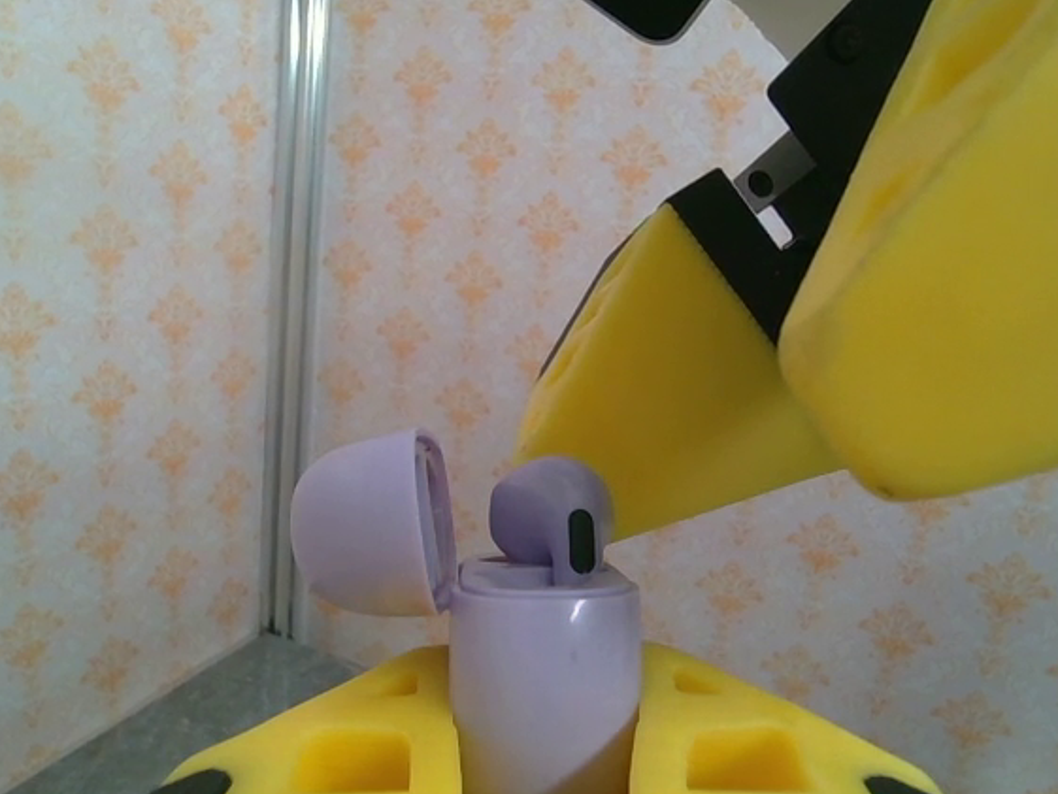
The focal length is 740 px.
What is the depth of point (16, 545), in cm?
55.6
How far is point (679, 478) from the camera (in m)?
0.117
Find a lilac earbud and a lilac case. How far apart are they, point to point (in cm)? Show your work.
Lilac earbud: at (553, 519), depth: about 7.7 cm
Lilac case: at (540, 689), depth: about 6.7 cm
Offset in the image plane: about 1.4 cm
Depth offset = 7.7 - 6.7 = 1.0 cm
Total distance = sqrt(offset in the image plane^2 + depth offset^2) = sqrt(1.4^2 + 1.0^2) = 1.7 cm
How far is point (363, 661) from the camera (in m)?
0.825
